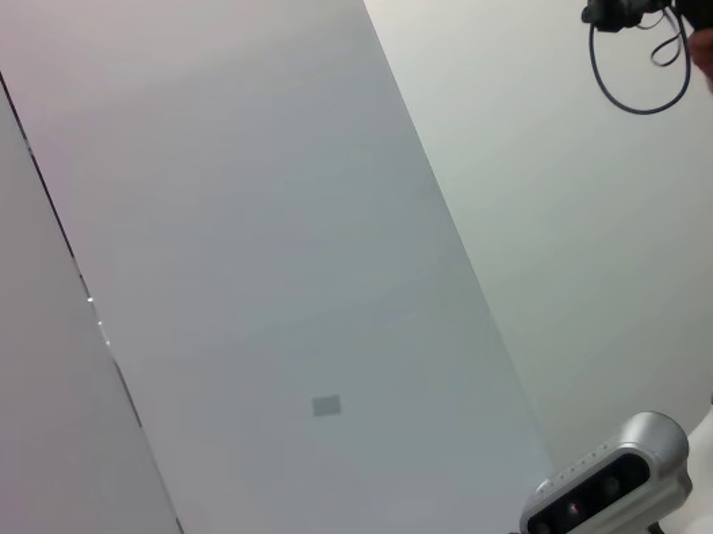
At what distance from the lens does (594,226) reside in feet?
4.02

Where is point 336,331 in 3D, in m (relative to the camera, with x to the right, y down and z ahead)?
(-0.022, 0.070, 0.881)

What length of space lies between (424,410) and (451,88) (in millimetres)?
584

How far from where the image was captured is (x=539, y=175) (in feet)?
4.07

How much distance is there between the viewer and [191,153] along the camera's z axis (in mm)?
915

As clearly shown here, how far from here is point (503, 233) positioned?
1273mm

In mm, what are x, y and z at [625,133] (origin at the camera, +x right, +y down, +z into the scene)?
(396, -197, 1226)

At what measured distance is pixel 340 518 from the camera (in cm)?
87.7

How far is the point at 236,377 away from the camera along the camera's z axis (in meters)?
0.90

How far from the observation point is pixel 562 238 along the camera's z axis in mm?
1240

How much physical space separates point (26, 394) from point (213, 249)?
0.25 metres

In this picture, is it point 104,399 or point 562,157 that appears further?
point 562,157

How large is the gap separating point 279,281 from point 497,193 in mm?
495

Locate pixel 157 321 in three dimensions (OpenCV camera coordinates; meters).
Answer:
(-0.220, 0.060, 0.914)

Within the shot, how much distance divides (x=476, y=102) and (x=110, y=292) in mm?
627

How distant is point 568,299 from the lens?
124.5cm

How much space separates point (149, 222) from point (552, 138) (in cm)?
62.4

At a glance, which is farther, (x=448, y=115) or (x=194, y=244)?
(x=448, y=115)

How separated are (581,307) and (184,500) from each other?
65.5cm

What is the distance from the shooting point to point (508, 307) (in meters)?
1.29

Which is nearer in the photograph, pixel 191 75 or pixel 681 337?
pixel 191 75
